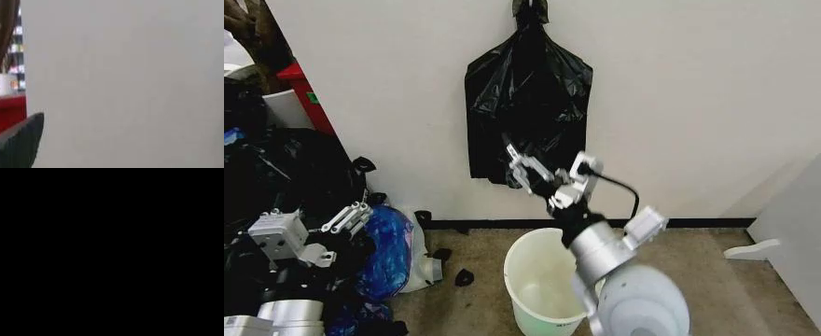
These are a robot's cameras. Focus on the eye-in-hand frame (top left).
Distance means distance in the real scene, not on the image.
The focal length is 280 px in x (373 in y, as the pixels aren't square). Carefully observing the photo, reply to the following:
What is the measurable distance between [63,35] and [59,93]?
7.5 cm

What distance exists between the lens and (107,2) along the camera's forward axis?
47.1 centimetres

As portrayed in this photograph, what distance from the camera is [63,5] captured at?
48.3cm

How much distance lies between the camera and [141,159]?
1.584 ft

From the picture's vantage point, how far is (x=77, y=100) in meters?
0.49

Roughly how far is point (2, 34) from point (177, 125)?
0.64m

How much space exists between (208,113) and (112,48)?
0.18 m

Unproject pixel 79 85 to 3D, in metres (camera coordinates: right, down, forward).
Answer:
(-0.055, 0.003, 0.490)

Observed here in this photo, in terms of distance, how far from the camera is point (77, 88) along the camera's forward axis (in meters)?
0.49

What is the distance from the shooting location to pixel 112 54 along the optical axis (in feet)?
1.56

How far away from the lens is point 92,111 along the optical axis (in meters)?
0.49

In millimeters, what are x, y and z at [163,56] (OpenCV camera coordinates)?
(86, -33, 463)

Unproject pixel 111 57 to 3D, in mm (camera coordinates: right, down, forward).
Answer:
(0, -32, 477)

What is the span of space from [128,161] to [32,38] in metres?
0.23

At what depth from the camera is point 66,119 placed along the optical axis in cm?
49.9

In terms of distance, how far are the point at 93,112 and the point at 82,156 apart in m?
0.07

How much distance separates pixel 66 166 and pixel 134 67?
18.4cm

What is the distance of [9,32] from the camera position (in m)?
0.90
